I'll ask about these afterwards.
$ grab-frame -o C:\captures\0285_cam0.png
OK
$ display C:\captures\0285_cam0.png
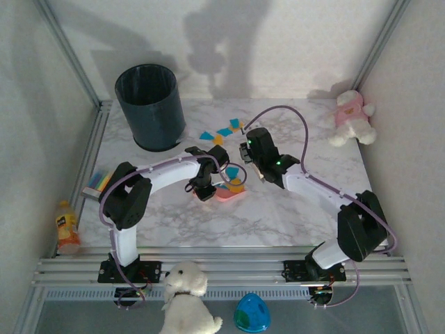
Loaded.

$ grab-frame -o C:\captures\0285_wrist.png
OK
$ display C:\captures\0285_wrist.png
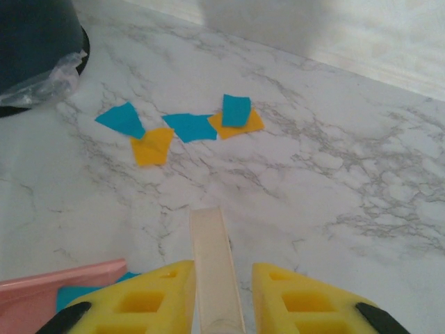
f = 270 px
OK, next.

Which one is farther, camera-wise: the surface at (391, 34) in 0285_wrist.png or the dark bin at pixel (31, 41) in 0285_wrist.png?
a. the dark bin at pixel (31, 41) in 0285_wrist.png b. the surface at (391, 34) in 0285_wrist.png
b
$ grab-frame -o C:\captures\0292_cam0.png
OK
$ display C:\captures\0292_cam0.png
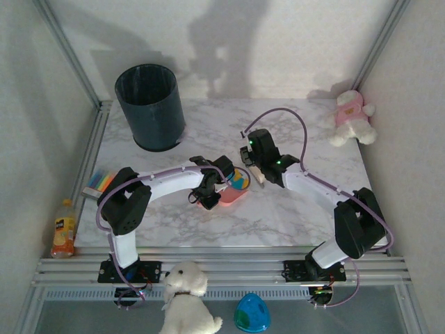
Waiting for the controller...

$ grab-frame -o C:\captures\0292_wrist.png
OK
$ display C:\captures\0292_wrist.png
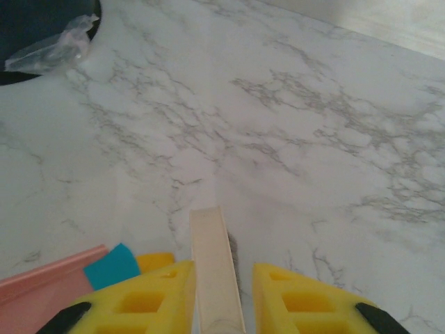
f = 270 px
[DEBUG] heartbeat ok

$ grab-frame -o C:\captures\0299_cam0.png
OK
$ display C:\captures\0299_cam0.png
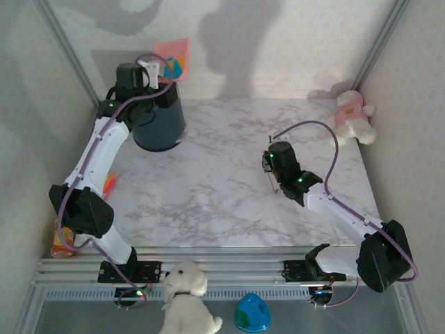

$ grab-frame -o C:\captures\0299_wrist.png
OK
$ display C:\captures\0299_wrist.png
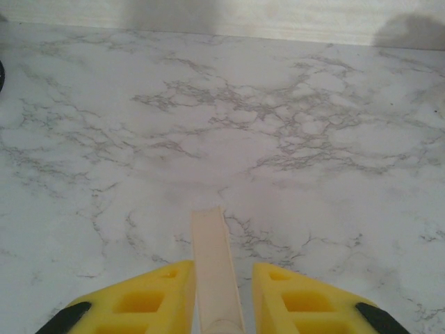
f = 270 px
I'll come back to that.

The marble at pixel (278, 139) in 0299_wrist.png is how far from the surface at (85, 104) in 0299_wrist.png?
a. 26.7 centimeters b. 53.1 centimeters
a
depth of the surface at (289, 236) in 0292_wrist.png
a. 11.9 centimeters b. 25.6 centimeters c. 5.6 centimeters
b
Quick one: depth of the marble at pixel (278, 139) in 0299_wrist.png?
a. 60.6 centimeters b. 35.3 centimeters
b
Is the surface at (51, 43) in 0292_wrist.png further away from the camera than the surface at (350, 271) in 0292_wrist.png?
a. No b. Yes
b
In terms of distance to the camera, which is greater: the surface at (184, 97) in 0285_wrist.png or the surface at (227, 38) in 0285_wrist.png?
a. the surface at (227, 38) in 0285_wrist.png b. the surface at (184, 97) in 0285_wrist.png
a
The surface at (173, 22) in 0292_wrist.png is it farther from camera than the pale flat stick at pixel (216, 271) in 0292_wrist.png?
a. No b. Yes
b
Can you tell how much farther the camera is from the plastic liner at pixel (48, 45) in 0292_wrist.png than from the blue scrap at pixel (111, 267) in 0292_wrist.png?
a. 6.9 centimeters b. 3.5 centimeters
a
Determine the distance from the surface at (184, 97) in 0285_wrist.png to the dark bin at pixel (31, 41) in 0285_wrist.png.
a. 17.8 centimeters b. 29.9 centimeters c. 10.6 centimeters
a
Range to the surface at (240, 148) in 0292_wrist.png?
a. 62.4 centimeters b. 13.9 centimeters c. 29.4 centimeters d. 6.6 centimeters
c
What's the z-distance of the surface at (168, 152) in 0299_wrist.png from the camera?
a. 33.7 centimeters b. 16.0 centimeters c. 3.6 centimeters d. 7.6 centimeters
a
